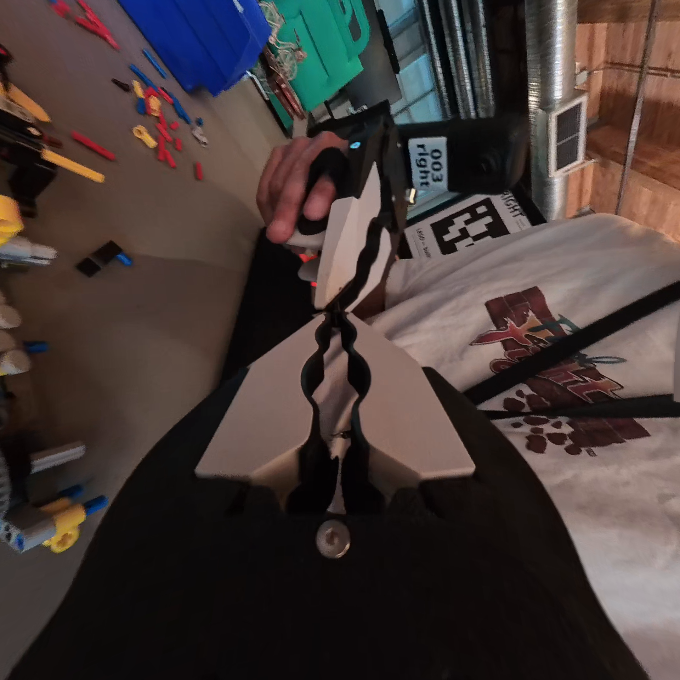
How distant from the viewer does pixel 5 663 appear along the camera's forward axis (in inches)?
3.70

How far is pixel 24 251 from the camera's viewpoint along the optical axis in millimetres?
100

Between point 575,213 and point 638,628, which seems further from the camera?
point 575,213

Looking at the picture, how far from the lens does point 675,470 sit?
0.579 ft

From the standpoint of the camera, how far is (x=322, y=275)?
0.149 m

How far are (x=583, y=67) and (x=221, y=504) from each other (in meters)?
5.108

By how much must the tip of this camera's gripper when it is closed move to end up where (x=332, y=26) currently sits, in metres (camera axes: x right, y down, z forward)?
(-0.024, -1.032, 0.798)

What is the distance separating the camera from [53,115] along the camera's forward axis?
7.10 inches

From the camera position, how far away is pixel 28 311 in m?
0.133

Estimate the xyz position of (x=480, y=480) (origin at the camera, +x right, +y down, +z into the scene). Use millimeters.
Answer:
(31, 31, 63)

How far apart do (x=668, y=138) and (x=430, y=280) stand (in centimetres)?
432.0

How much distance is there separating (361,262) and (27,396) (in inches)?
6.74

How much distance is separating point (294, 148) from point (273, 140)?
49.0 cm

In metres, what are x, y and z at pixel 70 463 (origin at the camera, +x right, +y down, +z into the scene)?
(-0.119, 0.054, 0.126)

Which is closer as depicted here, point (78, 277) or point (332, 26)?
point (78, 277)

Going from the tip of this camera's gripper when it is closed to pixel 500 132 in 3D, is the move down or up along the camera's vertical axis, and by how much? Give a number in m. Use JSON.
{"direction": "up", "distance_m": 0.114}

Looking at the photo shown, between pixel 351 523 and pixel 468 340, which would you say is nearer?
pixel 351 523

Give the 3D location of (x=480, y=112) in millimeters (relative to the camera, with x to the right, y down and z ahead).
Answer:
(2440, -3969, 4969)

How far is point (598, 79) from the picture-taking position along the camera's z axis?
126.03 inches

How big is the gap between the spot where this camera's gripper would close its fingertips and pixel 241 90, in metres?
0.614

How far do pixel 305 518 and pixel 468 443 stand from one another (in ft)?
0.141

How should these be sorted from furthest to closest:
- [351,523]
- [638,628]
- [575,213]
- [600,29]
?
[575,213]
[600,29]
[638,628]
[351,523]

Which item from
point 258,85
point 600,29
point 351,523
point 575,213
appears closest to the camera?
point 351,523

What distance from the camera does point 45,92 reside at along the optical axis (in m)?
0.181

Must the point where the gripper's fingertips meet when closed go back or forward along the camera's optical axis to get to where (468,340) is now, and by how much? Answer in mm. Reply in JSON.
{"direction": "forward", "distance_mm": 114}

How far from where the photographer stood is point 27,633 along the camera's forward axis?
10.0cm

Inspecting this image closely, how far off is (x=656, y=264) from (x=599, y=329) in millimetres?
93
